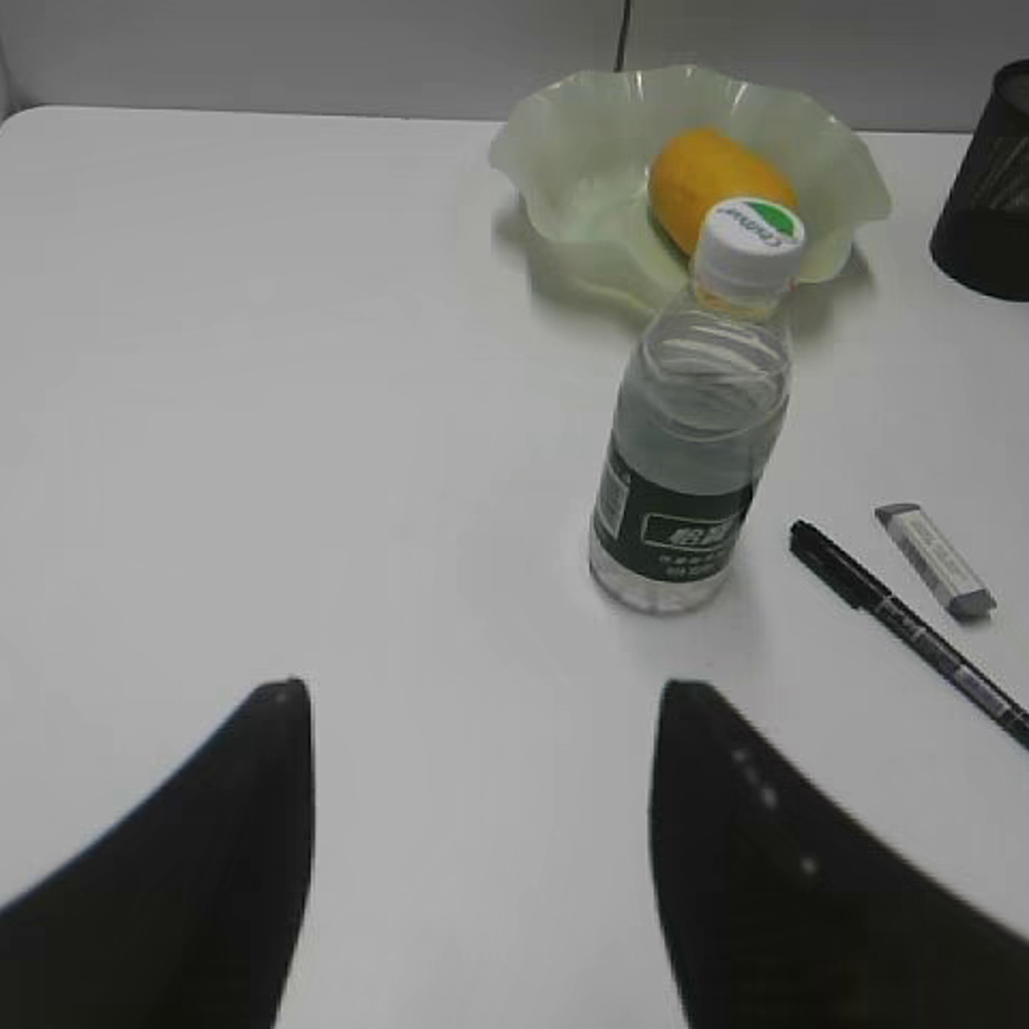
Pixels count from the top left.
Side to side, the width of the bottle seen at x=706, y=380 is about 54 millimeters.
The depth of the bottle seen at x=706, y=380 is 336 millimeters.
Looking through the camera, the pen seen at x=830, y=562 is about 429 millimeters away.
